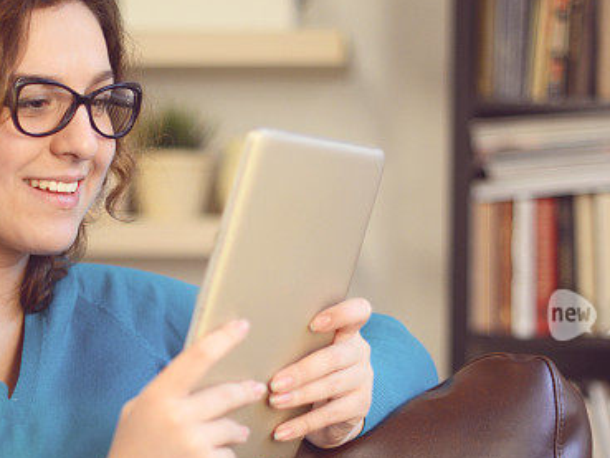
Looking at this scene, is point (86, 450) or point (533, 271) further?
point (533, 271)

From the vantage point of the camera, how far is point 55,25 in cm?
103

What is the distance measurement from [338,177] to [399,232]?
1.69 metres

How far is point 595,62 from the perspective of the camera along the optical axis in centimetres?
228

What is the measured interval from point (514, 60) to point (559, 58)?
0.09 meters

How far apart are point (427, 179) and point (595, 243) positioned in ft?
1.49

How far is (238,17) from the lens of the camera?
2365mm

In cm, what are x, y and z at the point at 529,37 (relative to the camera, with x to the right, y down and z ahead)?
(46, -39, 227)

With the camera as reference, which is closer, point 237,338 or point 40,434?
point 237,338

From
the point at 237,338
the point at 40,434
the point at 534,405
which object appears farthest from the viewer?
the point at 534,405

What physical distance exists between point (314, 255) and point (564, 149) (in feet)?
4.91

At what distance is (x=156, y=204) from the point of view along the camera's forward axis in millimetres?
2358

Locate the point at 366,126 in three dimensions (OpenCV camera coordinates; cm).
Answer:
(14, -24, 256)

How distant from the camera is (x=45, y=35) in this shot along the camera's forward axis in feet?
3.35

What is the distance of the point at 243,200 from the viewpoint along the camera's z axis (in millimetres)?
780

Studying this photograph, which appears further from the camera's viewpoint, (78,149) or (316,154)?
(78,149)

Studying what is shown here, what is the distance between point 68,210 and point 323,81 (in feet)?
5.22

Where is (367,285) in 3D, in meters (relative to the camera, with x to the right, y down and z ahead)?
(0.15, 0.13, 2.54)

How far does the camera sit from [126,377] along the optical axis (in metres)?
1.07

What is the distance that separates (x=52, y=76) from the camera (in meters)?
1.01

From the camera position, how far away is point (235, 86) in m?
2.56

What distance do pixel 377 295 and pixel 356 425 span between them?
1466mm

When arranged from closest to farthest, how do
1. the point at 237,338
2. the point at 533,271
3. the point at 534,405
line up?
the point at 237,338, the point at 534,405, the point at 533,271
